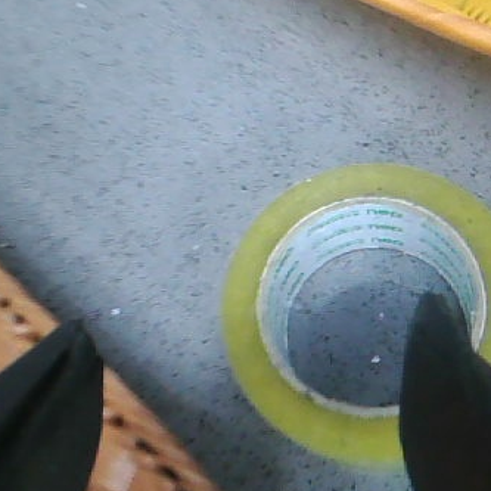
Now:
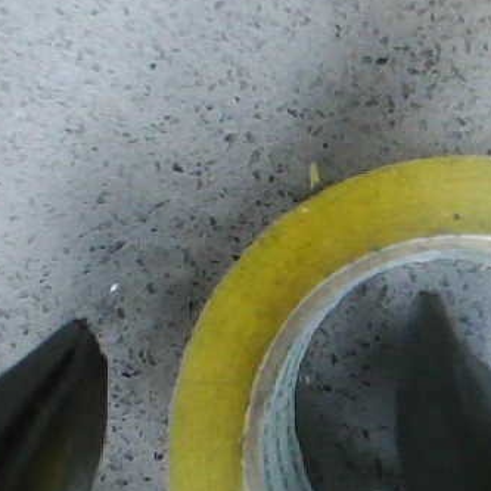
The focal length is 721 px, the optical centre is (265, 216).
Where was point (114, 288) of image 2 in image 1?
[196, 247]
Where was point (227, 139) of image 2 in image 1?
[275, 175]
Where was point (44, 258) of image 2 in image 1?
[159, 228]
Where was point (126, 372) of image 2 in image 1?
[194, 293]
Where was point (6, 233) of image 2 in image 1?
[141, 212]
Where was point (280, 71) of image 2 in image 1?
[310, 144]
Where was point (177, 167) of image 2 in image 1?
[244, 187]
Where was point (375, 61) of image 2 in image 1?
[362, 144]
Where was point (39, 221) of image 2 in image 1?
[160, 208]
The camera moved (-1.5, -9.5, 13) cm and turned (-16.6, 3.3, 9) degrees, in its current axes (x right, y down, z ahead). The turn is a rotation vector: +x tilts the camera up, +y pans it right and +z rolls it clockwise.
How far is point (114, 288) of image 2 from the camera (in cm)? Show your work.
Match in image 1: (196, 247)
Lens distortion: small
With the camera's turn undone = (196, 247) rotated by (16.6, -3.3, -9) degrees = (140, 49)
Shift in y = 49 - 288 = -239 px
Pixels from centre = 49 - 216 = -167 px
Depth = (focal length * move down - pixels from centre * move ahead) / shift = (721 * (-9.5) - (-167) * 13) / (-239) = (-6849.5 - (-2171)) / (-239) = -4678.5 / (-239) = 19.6 cm
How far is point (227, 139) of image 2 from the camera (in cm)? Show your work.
Match in image 1: (275, 175)
Lens distortion: small
With the camera's turn undone = (275, 175) rotated by (16.6, -3.3, -9) degrees = (209, -41)
Shift in y = -41 - 139 = -180 px
Pixels from centre = -41 - 216 = -257 px
Depth = (focal length * move down - pixels from centre * move ahead) / shift = (721 * (-9.5) - (-257) * 13) / (-180) = (-6849.5 - (-3341)) / (-180) = -3508.5 / (-180) = 19.5 cm
